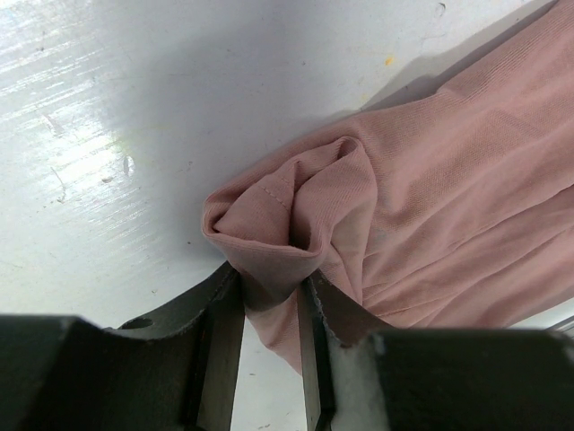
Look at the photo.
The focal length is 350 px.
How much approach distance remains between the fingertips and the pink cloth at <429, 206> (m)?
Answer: 0.022 m.
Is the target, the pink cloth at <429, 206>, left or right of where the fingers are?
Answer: Right.
